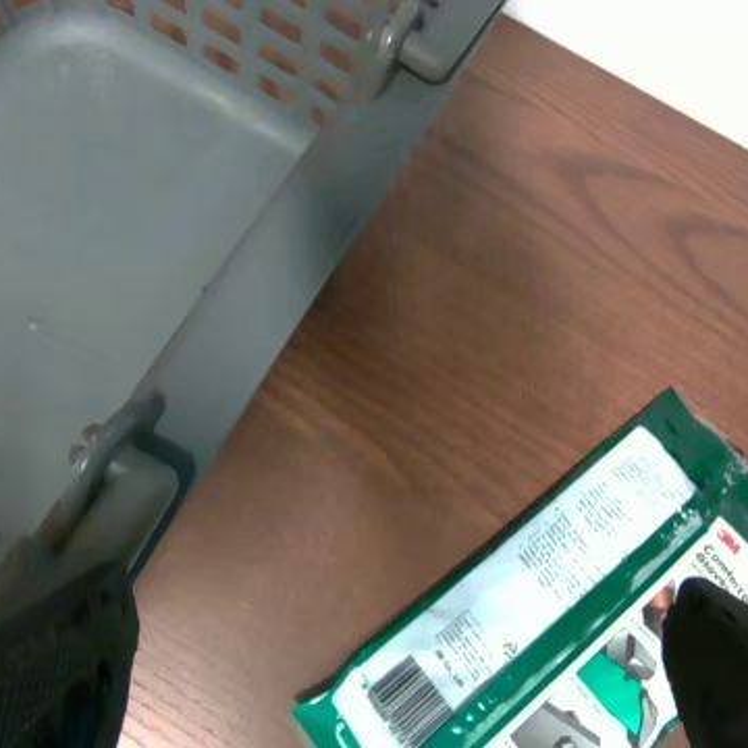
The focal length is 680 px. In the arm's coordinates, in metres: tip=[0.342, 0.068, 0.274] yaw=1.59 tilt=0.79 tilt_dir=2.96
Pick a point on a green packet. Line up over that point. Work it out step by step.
Green packet: at (518, 663)
Going straight down, the gripper lands at: (283, 598)
Error right in the picture ≈ 0.123 m
Error up in the picture ≈ -0.031 m
Picture right, in the arm's axes = (cos(yaw), sin(yaw)) = (cos(1.59), sin(1.59)) = (-0.019, 1.000)
Picture up, in the arm's axes = (-sin(yaw), cos(yaw)) = (-1.000, -0.019)
Move = error right * picture right + error up * picture up = 0.123 * (-0.019, 1.000) + (-0.031) * (-1.000, -0.019) = (0.029, 0.124) m
New position = tip + move = (0.342, 0.068) + (0.029, 0.124) = (0.371, 0.192) m
Length of the move = sqrt(0.029^2 + 0.124^2) = 0.127 m
Lined up to begin with (within 0.02 m)? 0.127 >= 0.02, so no
